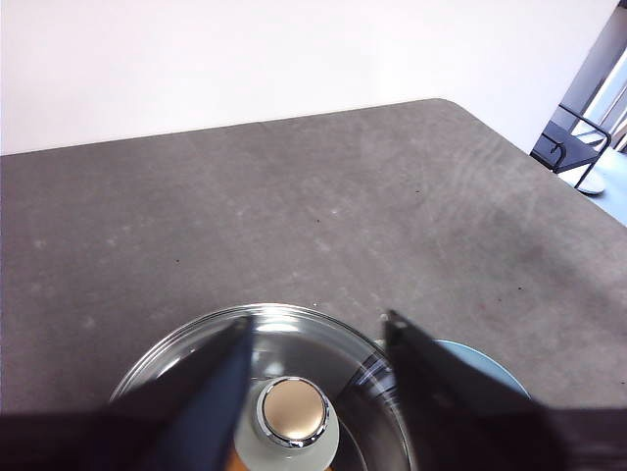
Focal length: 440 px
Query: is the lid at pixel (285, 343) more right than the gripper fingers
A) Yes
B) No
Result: B)
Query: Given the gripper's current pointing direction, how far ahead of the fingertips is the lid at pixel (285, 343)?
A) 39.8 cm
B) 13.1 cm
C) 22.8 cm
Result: C)
